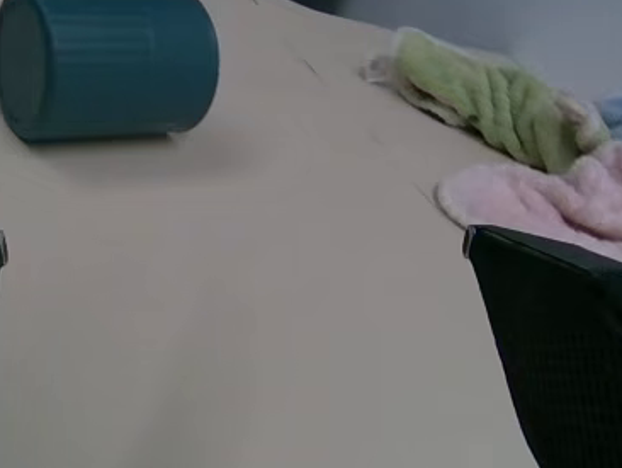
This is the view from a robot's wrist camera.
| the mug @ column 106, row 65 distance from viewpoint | 303mm |
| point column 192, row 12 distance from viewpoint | 343mm |
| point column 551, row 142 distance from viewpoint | 569mm |
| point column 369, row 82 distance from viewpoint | 626mm |
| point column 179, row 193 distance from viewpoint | 340mm |
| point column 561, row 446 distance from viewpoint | 83mm |
